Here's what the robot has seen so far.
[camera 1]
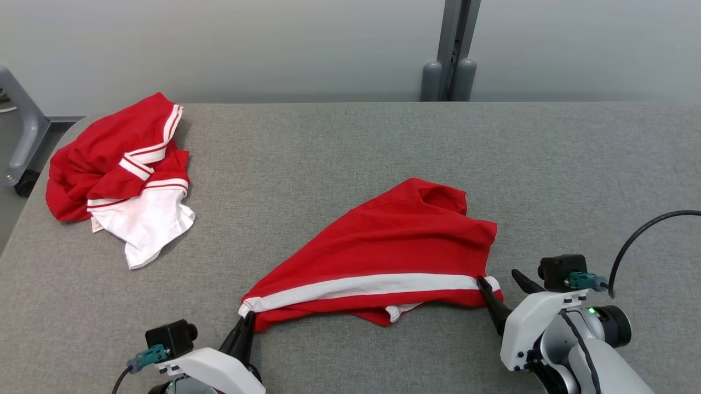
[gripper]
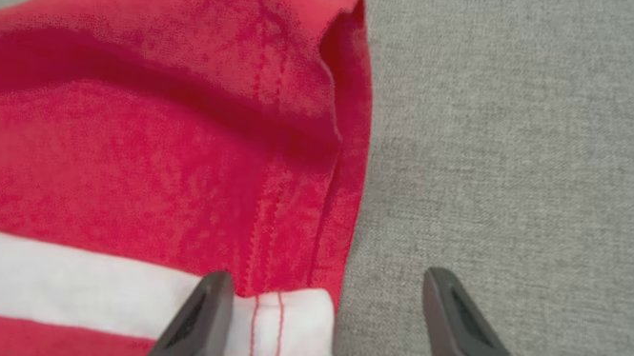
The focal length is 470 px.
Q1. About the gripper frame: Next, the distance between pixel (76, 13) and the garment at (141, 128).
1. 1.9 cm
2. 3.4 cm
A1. 2

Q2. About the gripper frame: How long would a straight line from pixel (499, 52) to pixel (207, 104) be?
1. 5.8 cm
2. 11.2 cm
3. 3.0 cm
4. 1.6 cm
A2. 2

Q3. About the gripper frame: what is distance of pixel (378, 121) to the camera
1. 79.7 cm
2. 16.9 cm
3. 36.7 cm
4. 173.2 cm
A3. 2

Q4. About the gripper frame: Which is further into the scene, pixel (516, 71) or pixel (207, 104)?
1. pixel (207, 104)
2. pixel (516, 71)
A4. 2

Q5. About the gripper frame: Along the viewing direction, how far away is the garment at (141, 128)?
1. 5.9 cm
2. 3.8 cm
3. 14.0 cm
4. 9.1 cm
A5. 3

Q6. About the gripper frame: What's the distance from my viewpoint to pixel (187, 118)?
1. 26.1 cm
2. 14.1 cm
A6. 2

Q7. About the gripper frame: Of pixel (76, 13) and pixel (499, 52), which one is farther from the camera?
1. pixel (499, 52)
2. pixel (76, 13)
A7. 1

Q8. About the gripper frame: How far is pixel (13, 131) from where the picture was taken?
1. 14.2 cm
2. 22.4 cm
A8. 1

